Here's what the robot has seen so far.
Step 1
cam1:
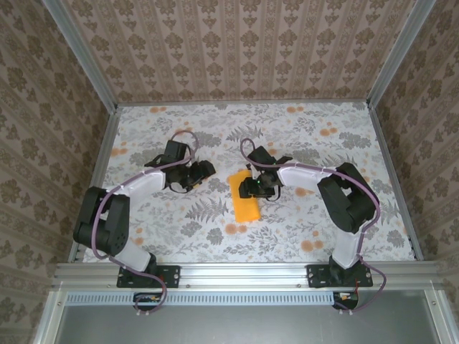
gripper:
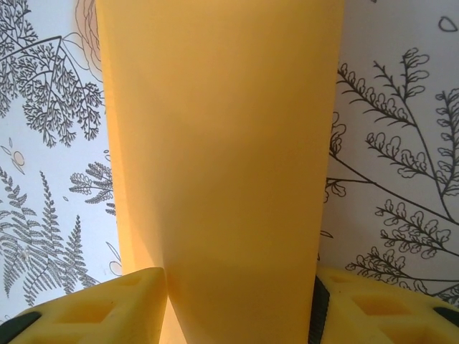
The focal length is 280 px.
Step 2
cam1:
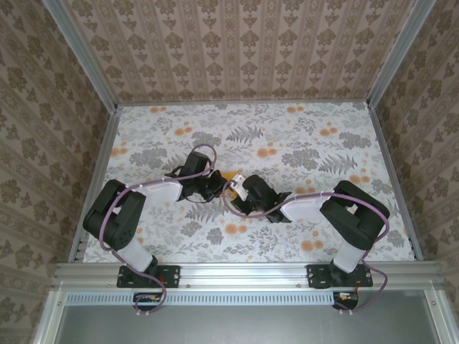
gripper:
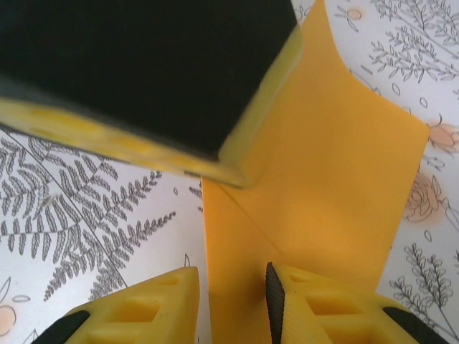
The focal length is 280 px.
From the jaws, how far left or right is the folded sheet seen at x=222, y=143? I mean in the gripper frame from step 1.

0.4 cm left

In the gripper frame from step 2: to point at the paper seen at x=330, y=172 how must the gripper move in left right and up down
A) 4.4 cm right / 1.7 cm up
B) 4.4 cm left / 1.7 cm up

A)

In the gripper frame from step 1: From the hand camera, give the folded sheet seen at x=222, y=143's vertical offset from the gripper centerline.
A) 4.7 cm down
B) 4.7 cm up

B)

